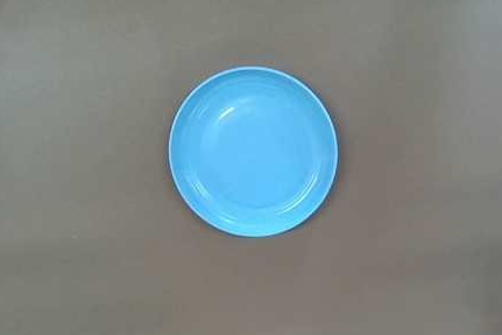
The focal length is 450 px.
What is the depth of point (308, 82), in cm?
53.1
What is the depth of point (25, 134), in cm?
56.1
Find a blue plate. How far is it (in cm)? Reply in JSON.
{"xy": [253, 151], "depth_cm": 55.0}
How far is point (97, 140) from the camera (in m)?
0.56
